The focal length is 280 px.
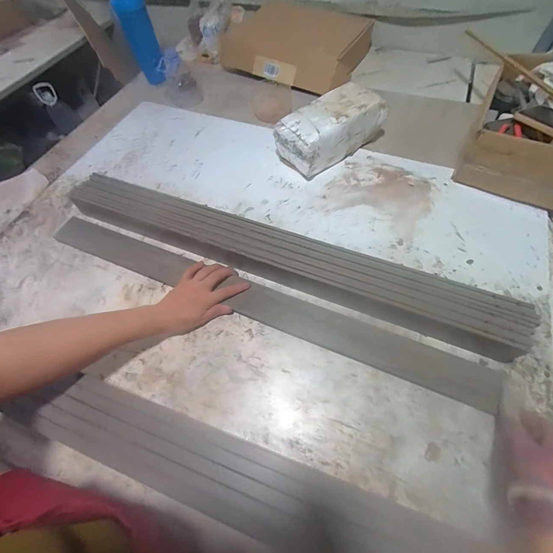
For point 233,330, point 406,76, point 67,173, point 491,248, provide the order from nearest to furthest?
point 233,330 → point 491,248 → point 67,173 → point 406,76

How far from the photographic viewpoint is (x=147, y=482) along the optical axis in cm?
32.4

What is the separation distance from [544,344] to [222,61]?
127.0cm

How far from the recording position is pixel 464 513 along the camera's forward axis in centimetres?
33.9

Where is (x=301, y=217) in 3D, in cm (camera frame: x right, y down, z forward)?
(5.4, -12.7, 59.8)

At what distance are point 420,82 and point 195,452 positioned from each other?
109.7cm

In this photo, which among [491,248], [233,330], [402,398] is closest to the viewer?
[402,398]

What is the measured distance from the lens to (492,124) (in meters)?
0.571

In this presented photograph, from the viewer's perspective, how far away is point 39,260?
58.5 centimetres

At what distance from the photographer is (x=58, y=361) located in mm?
344

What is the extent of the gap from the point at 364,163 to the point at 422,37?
0.605 meters

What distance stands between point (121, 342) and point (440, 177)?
0.714 m

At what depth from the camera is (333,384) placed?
0.422m

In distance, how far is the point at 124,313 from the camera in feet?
1.368

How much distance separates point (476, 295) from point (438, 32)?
3.070 ft

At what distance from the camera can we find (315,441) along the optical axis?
38.6 cm

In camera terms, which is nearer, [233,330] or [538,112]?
[233,330]

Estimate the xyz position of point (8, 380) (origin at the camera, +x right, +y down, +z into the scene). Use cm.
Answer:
(-29.4, 11.4, 30.6)

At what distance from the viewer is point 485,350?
0.417 metres

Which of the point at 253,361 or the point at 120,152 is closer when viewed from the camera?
the point at 253,361

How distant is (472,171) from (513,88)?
0.236m

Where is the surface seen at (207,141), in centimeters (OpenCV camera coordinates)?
(-19.1, -37.1, 76.3)

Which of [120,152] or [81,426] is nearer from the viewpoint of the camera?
[81,426]
